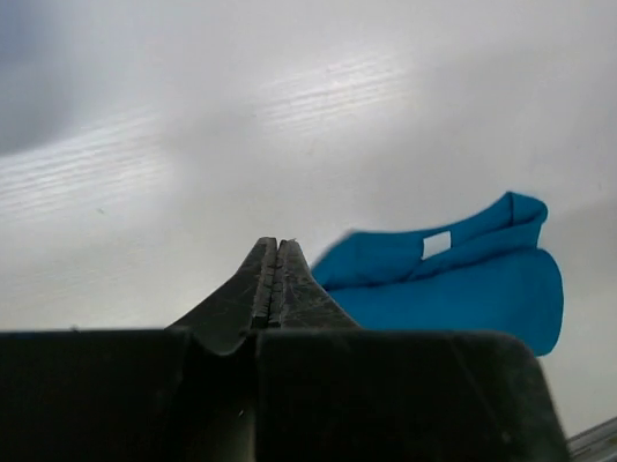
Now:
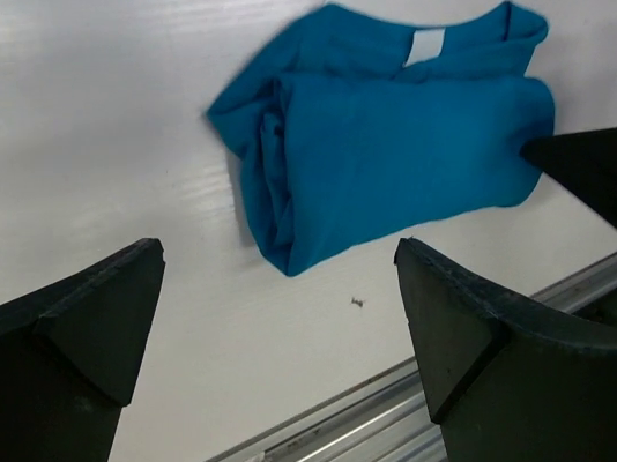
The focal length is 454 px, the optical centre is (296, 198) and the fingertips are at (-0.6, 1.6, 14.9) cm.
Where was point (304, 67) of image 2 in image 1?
[339, 281]
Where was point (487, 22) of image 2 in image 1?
[492, 212]
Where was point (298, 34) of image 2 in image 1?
[332, 259]
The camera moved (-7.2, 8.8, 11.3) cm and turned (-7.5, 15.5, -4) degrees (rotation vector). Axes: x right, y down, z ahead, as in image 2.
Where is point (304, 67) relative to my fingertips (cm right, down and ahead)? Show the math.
Same point in image 1: (339, 281)
Lens distortion: small
Corrected for the turn = (339, 281) rotated by (7.5, -15.5, 4) degrees = (212, 219)
Disparity in y = 219 - 67 = 152 px
Pixels from centre = 219 - 198 = 21 px
Depth = (focal length * move down - pixels from centre * move ahead) / disparity = (454 * 8.8 - 21 * 11.3) / 152 = (3995.2 - 237.3) / 152 = 3757.9 / 152 = 24.7 cm
Right of the camera = (x - centre x) * depth / focal length = (304 - 296) * 24.7 / 454 = 0.4 cm
Down from the camera = (y - centre y) * depth / focal length = (67 - 198) * 24.7 / 454 = -7.1 cm
From the fingertips = (right, down, depth) - fingertips = (0.4, -7.1, 24.7) - (-0.6, 1.6, 14.9) = (1.0, -8.7, 9.8) cm
Between the fingers? no
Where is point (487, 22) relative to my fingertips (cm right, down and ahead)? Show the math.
Same point in image 1: (492, 212)
Lens distortion: small
Corrected for the turn = (492, 212) rotated by (7.5, -15.5, 4) degrees = (360, 162)
Disparity in y = 162 - 22 = 140 px
Pixels from centre = 162 - 198 = -36 px
Depth = (focal length * move down - pixels from centre * move ahead) / disparity = (454 * 8.8 - (-36) * 11.3) / 140 = (3995.2 - (-406.8)) / 140 = 4402 / 140 = 31.4 cm
Right of the camera ≈ 13.4 cm
Down from the camera ≈ -12.3 cm
From the fingertips = (right, down, depth) - fingertips = (13.4, -12.3, 31.4) - (-0.6, 1.6, 14.9) = (14.0, -13.9, 16.5) cm
Between the fingers? no
